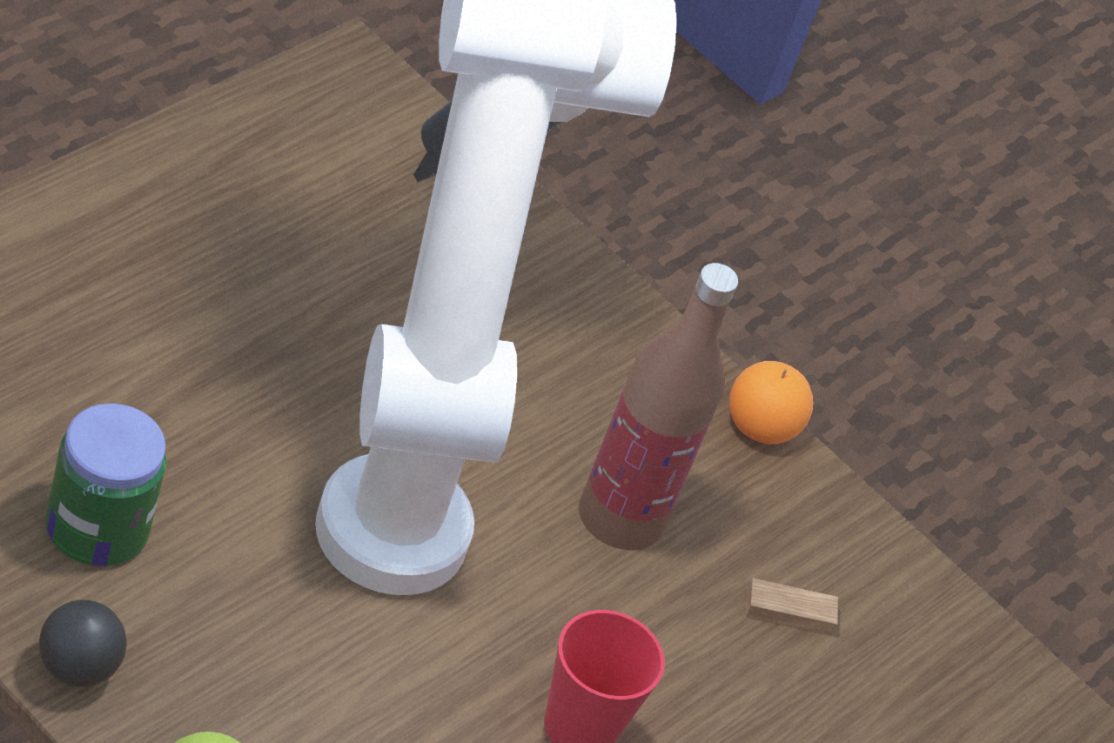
Query: How far away from the viewer does the block seen at [792, 606] sit?
Result: approximately 2.68 metres
Query: What's the depth of the jar seen at [106, 485] in this frame?
Result: approximately 2.48 metres
Query: What depth would a depth sensor at the camera report for the ball seen at [83, 643]?
Result: approximately 2.43 metres
